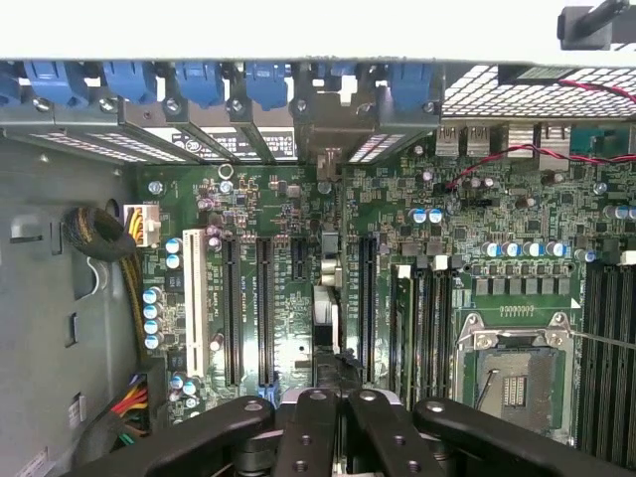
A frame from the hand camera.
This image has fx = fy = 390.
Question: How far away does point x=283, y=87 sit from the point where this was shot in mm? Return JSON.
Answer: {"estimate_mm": 114}

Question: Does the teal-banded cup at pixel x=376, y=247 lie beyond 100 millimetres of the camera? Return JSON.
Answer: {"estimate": null}

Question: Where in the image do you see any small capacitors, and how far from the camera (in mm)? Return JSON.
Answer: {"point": [152, 314], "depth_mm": 227}

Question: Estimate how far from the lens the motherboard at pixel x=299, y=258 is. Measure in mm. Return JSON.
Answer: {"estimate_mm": 234}

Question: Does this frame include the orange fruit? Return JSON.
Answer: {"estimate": false}

